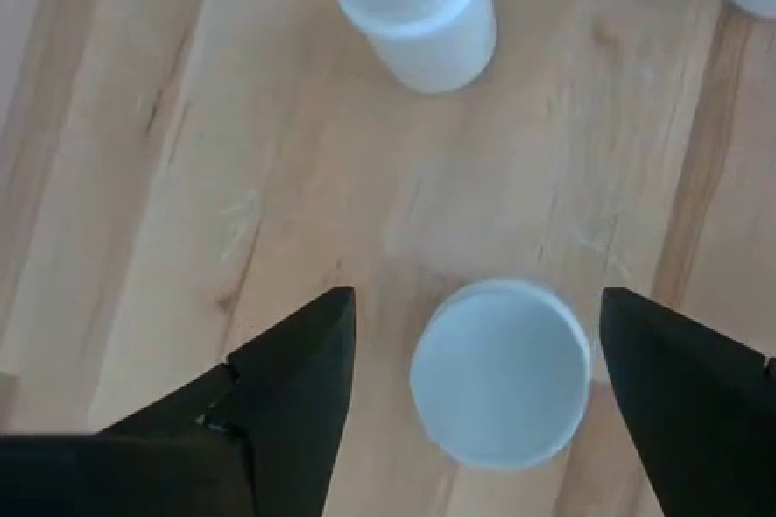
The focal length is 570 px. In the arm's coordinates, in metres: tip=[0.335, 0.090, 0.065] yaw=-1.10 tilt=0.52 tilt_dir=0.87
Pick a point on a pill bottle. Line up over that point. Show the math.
Pill bottle: at (500, 374)
Spot straight below the gripper: (493, 317)
Gap right in the image: about 0.001 m
Gap up in the image: about -0.011 m
Image right, in the arm's axes = (cos(yaw), sin(yaw)) = (cos(-1.10), sin(-1.10)) = (0.454, -0.891)
Image up, in the arm's axes = (-sin(yaw), cos(yaw)) = (0.891, 0.454)
Move = gap right * image right + gap up * image up = 0.001 * (0.454, -0.891) + (-0.011) * (0.891, 0.454) = (-0.009, -0.006) m
Target = tip + move = (0.335, 0.090) + (-0.009, -0.006) = (0.326, 0.084) m
Length of the move = sqrt((-0.009)^2 + (-0.006)^2) = 0.011 m
Lined up to begin with (within 0.02 m)? 0.011 < 0.02, so yes
